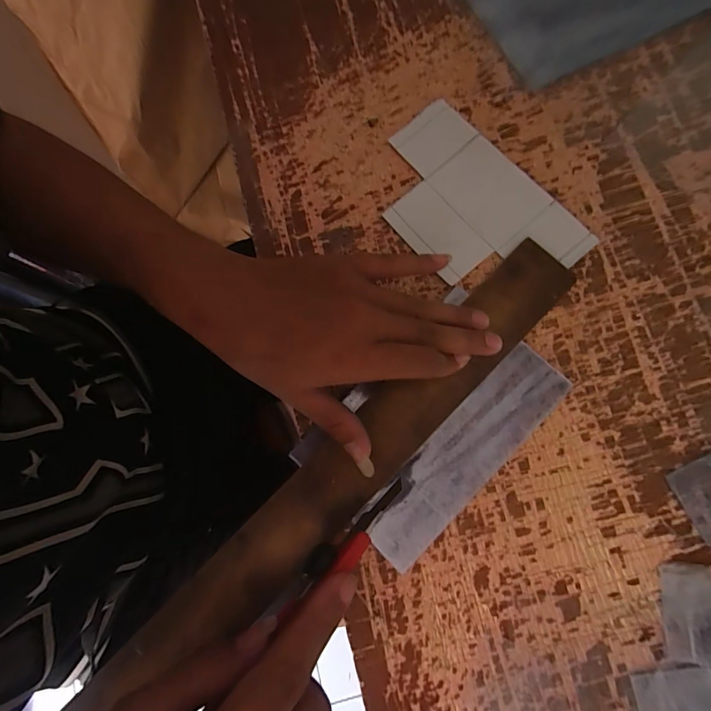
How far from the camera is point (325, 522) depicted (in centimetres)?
25.2

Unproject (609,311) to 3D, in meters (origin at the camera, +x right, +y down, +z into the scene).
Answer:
(0.184, -0.032, 0.281)

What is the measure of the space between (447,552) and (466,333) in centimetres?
14.3

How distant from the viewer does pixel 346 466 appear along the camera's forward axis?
257mm

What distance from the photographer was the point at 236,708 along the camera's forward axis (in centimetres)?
15.7

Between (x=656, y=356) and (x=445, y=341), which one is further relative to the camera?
(x=656, y=356)

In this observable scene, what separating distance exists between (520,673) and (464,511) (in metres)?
0.098

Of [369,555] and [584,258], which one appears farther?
[584,258]

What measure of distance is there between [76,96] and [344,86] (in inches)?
27.11

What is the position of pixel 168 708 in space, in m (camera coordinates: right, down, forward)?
(-0.083, 0.156, 0.171)

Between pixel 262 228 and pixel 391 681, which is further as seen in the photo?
pixel 262 228

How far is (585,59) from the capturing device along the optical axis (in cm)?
31.9

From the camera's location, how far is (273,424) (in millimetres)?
441

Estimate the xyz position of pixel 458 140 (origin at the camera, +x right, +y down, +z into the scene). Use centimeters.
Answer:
(8.2, -17.1, 30.8)

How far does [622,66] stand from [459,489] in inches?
14.46

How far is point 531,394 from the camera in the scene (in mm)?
267

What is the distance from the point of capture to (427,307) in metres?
0.254

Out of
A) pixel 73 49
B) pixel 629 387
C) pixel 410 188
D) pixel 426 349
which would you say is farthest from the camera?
pixel 73 49

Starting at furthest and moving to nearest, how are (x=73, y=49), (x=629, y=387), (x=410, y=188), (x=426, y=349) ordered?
1. (x=73, y=49)
2. (x=410, y=188)
3. (x=629, y=387)
4. (x=426, y=349)

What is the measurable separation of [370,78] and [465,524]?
355 mm

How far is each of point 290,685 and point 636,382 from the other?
27.5cm

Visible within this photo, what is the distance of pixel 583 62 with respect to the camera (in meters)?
0.319

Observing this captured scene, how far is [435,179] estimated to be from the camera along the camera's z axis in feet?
1.000
